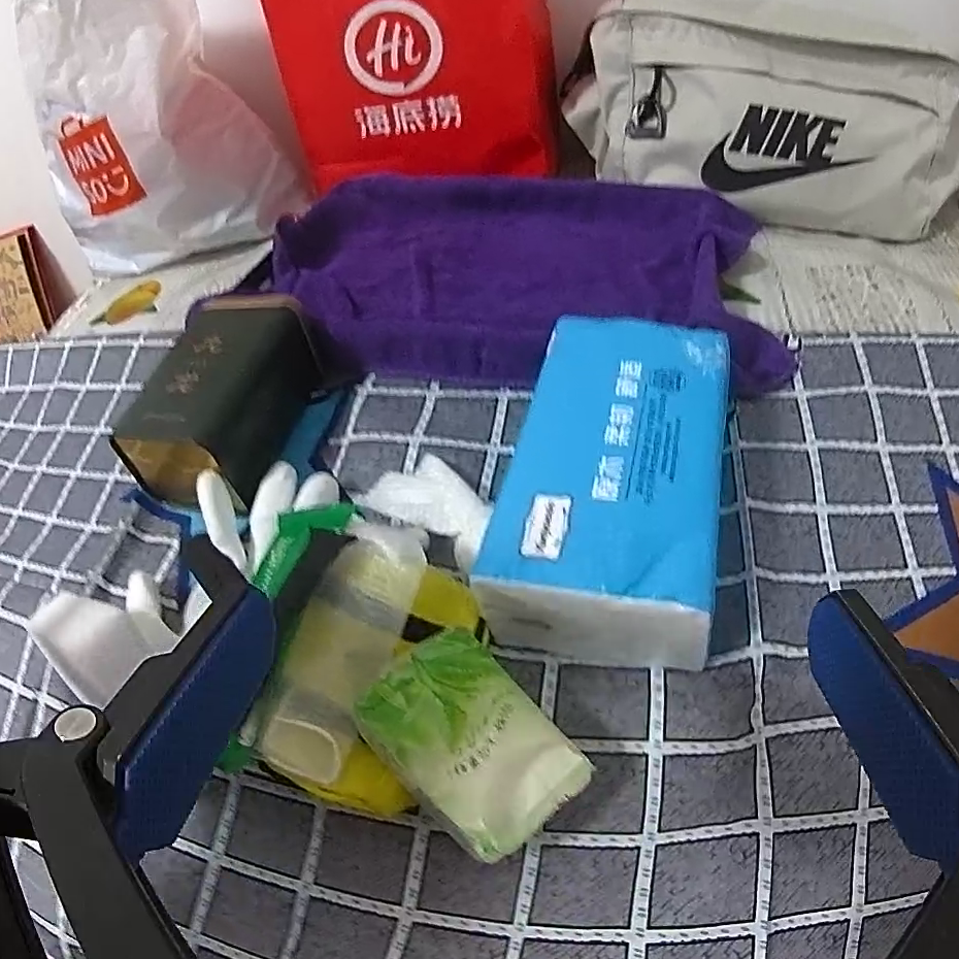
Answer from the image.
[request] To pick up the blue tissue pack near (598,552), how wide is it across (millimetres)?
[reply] About 84 mm
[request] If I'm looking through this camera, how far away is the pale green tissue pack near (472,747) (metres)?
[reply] About 0.191 m
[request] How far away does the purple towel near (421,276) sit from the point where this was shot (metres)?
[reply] About 0.453 m
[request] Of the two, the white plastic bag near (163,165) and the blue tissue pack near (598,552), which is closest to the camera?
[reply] The blue tissue pack
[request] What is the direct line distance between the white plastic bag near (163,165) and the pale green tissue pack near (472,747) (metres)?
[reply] About 0.508 m
